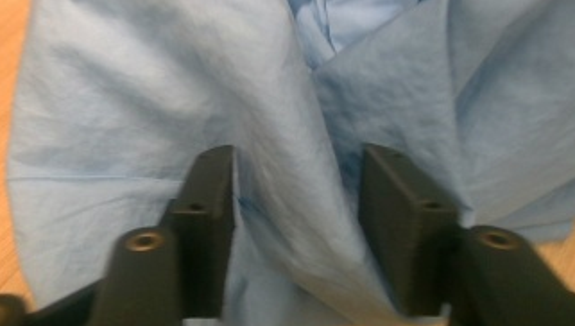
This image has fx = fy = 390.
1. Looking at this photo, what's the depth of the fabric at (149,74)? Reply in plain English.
Roughly 11.3 cm.
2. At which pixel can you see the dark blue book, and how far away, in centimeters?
No dark blue book in view, so I can't say.
